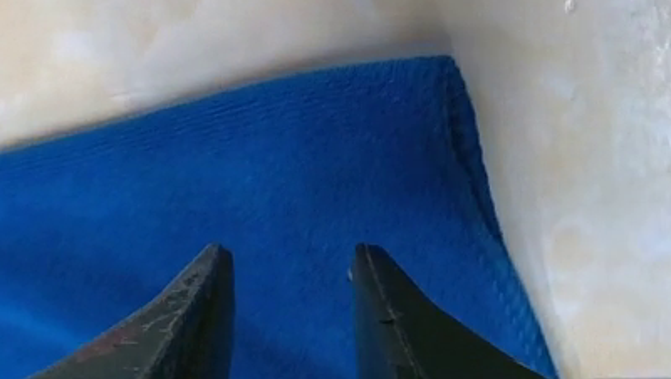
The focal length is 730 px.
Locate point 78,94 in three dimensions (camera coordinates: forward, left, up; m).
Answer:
(0.180, 0.065, 0.024)

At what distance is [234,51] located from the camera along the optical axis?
16.6 centimetres

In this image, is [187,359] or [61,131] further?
[61,131]

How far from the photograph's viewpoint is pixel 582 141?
15.4 centimetres

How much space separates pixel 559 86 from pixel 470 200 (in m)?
0.031

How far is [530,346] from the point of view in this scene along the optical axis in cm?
17.1

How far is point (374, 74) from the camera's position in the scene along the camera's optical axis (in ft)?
0.519

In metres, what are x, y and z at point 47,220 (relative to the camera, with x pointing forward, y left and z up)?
(0.194, 0.078, -0.008)

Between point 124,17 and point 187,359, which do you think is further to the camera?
point 124,17

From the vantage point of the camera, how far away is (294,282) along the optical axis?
0.591 feet

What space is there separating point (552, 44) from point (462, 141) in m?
0.028

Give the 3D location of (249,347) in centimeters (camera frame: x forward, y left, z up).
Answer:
(19.0, 2.3, -4.1)

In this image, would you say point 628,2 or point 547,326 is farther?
point 547,326

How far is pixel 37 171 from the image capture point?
0.190m

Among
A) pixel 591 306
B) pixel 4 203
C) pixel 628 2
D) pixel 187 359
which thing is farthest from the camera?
pixel 4 203

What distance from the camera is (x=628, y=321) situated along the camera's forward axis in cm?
16.5

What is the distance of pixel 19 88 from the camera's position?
0.183 meters

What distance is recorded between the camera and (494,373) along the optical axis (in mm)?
83

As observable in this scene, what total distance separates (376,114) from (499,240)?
40mm

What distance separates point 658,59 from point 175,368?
111 millimetres

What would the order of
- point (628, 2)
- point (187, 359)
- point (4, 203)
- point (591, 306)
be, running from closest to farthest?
1. point (187, 359)
2. point (628, 2)
3. point (591, 306)
4. point (4, 203)

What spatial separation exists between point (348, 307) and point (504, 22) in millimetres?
77

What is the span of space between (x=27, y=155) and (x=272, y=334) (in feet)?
0.262
